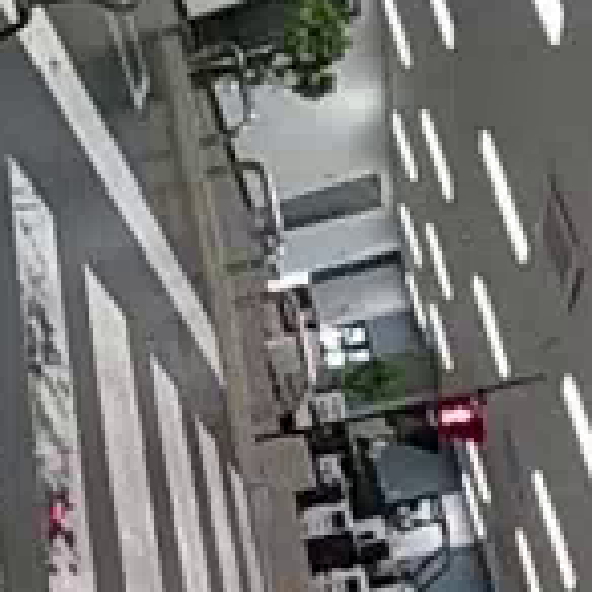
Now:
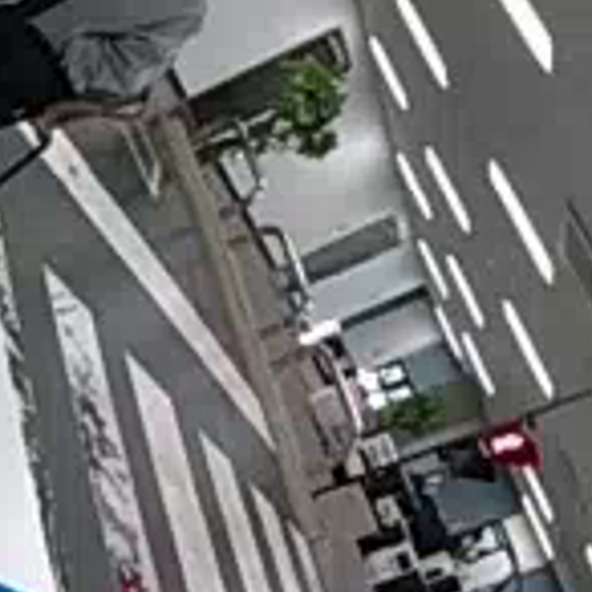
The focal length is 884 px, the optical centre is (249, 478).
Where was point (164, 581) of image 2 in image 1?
[92, 501]
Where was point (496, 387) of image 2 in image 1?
[454, 361]
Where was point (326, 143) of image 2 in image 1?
[323, 86]
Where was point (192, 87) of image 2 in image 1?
[195, 7]
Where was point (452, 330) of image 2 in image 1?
[419, 299]
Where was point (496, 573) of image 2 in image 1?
[427, 545]
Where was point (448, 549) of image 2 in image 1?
[383, 515]
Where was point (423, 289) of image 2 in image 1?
[397, 254]
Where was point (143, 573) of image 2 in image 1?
[72, 489]
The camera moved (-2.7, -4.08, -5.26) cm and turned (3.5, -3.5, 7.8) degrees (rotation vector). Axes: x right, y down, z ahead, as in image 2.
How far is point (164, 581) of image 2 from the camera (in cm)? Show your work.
Match in image 1: (92, 501)
Lens distortion: small
Without the rotation = (92, 501) rotated by (-3.5, 3.5, -7.8) degrees = (155, 572)
Disparity in x = 155 − 164 = -9 px, too small to triangulate
Depth by eye ≈ 333.2 cm
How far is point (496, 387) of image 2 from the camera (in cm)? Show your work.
Match in image 1: (454, 361)
Lens distortion: small
Without the rotation = (454, 361) rotated by (-3.5, 3.5, -7.8) degrees = (496, 383)
Disparity in y = 383 − 387 = -4 px, too small to triangulate
Depth by eye ≈ 753.1 cm
